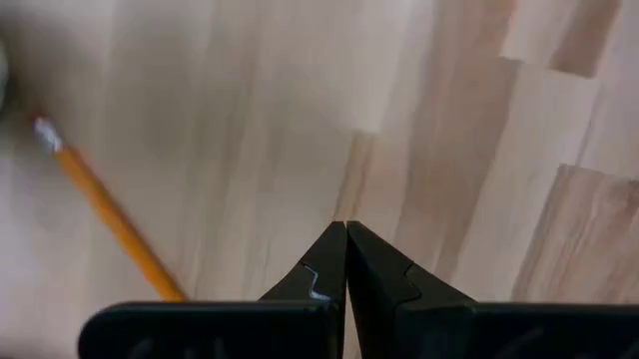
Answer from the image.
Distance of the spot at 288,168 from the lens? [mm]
142 mm

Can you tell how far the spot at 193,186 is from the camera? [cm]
14.4 cm

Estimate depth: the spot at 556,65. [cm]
13.3 cm

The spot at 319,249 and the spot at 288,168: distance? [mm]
67 mm

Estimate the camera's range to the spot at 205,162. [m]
0.143 m

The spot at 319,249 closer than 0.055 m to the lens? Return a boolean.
false

